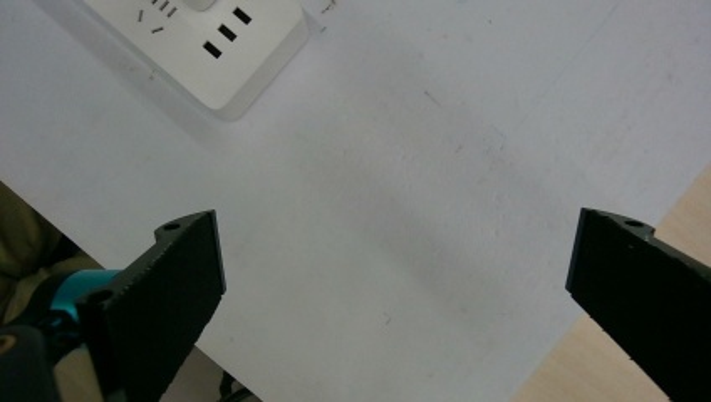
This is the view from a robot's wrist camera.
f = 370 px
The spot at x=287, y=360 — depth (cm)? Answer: 25.0
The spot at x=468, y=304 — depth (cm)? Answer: 25.2
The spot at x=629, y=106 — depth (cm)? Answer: 25.6
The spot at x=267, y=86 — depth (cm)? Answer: 25.1
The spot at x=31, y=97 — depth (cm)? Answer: 24.9
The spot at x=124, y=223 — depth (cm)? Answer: 25.0
